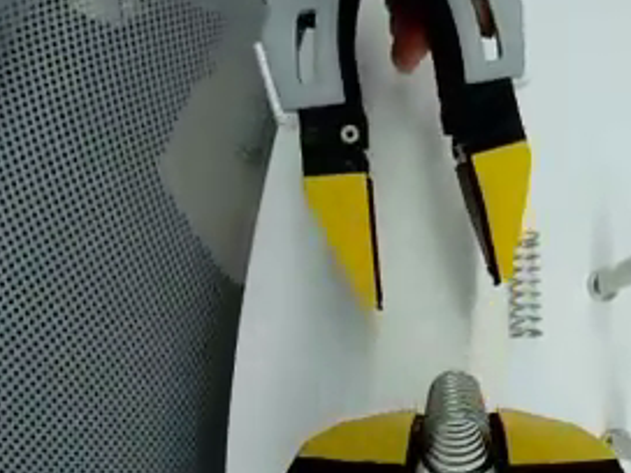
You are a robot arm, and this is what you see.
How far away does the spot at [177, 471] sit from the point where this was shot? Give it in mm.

245 mm

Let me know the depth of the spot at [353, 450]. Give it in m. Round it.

0.09 m

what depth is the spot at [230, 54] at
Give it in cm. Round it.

28 cm

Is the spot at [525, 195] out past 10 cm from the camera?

yes

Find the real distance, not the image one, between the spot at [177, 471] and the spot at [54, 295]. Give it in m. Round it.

0.12 m

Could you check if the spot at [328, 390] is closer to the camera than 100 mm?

no

